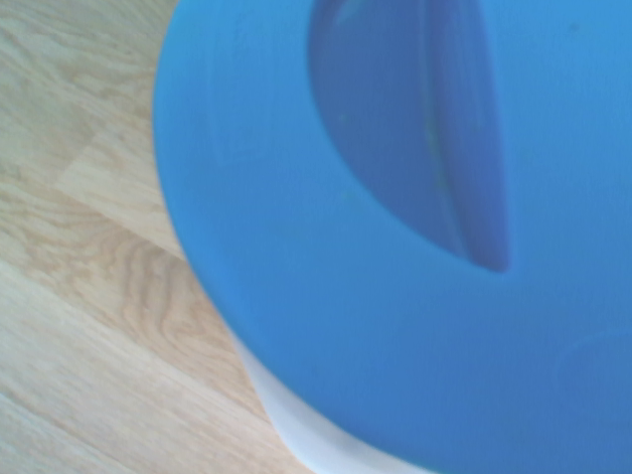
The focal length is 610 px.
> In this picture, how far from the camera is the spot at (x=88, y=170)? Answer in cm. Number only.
35.3
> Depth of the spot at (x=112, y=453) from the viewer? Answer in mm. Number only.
298
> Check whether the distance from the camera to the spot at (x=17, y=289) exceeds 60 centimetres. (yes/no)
no
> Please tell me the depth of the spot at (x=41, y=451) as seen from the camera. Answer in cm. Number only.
29.6
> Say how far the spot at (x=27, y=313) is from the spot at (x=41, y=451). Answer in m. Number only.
0.070
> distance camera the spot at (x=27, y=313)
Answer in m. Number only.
0.321
